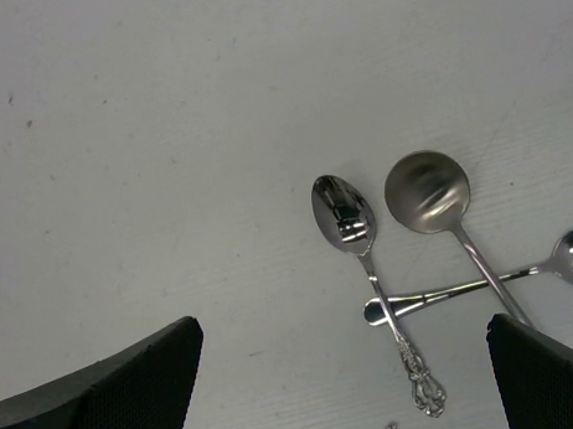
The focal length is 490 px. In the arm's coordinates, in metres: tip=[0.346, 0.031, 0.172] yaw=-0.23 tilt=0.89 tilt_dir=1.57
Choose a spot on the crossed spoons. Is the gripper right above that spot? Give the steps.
Crossed spoons: pixel (429, 192)
Where the gripper would land: (417, 279)
Gap right in the picture ≈ 0.011 m
Gap up in the picture ≈ 0.051 m
Picture right, in the arm's axes = (cos(yaw), sin(yaw)) = (cos(-0.23), sin(-0.23)) = (0.974, -0.228)
Picture up, in the arm's axes = (-sin(yaw), cos(yaw)) = (0.228, 0.974)
Move = gap right × picture right + gap up × picture up = 0.011 × (0.974, -0.228) + 0.051 × (0.228, 0.974) = (0.022, 0.047) m
New position = tip + move = (0.346, 0.031) + (0.022, 0.047) = (0.368, 0.078) m
Length of the move = √(0.022² + 0.047²) = 0.052 m
Lined up (within 0.02 m)? 0.052 ≥ 0.02, so no
